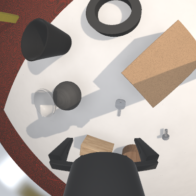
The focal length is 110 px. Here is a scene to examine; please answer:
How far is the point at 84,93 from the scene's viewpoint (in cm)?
26.9

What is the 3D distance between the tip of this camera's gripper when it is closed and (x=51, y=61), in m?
0.245

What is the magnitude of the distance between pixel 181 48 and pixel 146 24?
106 mm

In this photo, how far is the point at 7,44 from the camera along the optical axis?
3.828 feet

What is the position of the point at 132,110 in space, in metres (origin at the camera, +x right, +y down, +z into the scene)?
(0.081, 0.029, 0.245)

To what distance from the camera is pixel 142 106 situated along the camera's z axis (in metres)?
0.236

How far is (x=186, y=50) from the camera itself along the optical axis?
11.3 centimetres

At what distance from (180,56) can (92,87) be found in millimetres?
195

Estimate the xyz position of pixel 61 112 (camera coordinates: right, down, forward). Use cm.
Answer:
(-11.0, 4.4, 31.3)

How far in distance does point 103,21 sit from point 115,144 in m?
0.313

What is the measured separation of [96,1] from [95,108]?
25.0 centimetres

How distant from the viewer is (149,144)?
25.9 cm

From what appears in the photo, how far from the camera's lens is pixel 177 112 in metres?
0.213

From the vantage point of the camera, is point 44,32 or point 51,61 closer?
point 44,32

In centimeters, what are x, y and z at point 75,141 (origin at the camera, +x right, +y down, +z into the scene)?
(-7.5, 14.0, 33.3)

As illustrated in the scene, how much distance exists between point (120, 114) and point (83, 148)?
0.133m

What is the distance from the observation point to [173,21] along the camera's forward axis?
0.156 meters

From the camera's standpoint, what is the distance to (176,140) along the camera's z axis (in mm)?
232

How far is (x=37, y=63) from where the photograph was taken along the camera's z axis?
28.7 cm

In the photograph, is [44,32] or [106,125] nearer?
[44,32]

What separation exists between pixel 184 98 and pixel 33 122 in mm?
492

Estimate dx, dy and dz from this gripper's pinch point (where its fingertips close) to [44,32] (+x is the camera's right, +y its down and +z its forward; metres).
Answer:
(-0.132, -0.199, 0.071)
